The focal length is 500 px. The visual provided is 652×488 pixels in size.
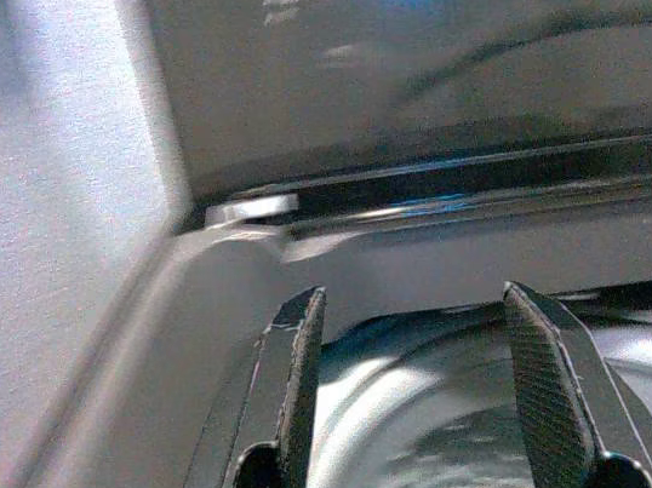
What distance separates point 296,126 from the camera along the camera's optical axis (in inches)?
13.10

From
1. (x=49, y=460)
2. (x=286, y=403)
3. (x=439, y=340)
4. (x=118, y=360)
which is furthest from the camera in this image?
(x=439, y=340)

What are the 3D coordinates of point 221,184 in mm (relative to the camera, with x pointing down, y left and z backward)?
(-41, 72, -343)

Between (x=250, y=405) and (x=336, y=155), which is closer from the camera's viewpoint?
(x=250, y=405)

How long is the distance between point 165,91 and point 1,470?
0.225 meters

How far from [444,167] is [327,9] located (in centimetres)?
12.2

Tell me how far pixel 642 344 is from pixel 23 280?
1.663 feet

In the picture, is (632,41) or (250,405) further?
(632,41)

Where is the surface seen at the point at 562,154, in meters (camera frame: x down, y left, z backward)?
(-0.059, -0.155, -0.316)

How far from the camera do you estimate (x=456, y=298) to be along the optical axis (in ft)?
1.179

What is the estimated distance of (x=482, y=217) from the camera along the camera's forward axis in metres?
0.323

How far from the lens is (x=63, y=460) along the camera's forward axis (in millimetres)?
178

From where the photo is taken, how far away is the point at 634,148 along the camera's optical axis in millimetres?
315

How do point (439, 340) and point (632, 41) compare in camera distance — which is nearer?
point (632, 41)

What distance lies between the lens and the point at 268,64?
0.315 meters

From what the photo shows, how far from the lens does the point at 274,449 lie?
67mm

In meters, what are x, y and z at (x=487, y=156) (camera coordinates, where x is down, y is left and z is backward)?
(-0.057, -0.105, -0.316)

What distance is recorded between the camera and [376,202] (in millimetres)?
329

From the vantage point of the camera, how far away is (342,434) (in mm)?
357

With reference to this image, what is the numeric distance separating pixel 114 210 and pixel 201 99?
10.69 inches

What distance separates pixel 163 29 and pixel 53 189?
0.240 meters

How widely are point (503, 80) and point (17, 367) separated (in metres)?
0.416

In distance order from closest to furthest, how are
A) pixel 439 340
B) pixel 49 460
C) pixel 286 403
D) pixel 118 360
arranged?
pixel 286 403
pixel 49 460
pixel 118 360
pixel 439 340
